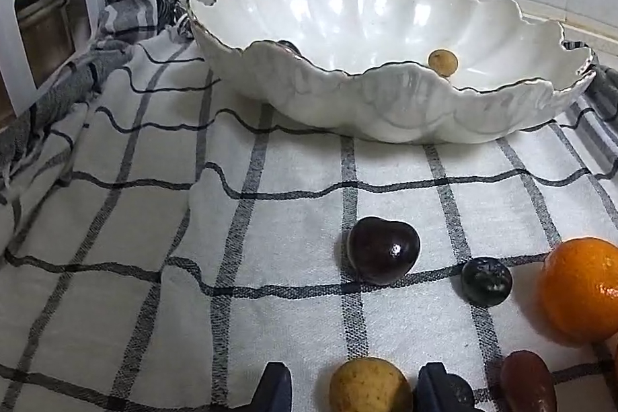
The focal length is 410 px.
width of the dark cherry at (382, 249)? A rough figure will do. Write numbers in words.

One inch.

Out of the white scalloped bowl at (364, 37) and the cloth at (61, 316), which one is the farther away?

The white scalloped bowl.

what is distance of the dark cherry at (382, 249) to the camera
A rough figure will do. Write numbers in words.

Six inches.

